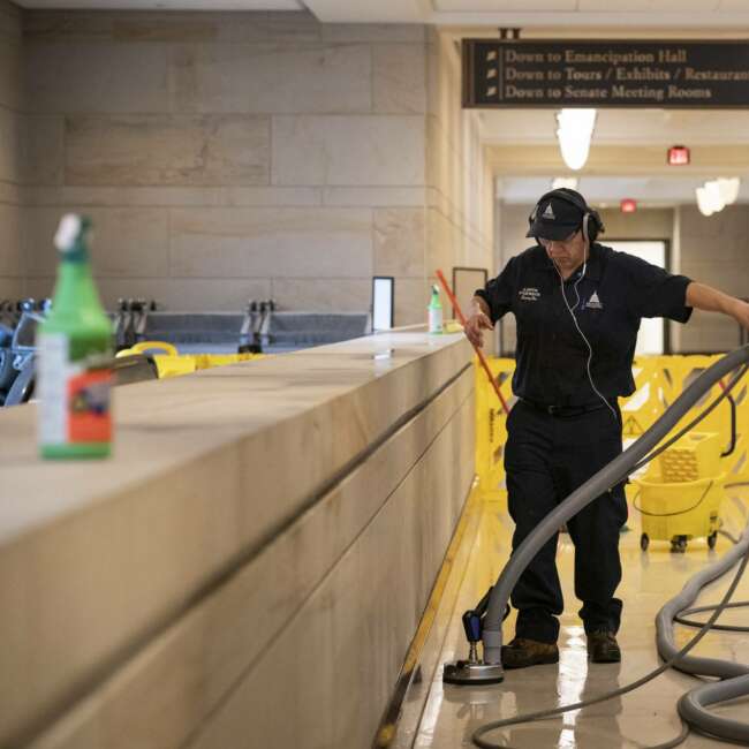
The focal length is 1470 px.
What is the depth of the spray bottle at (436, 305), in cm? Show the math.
Edge pixels: (434, 284), (436, 333)
Physical size ≈ 29.2 cm
Apparent size = √((436 − 434)² + (333 − 284)²) = 49 px
Distance from the camera = focal length × physical size / apparent size = 1470 × 29.2 / 49 = 876.0 cm
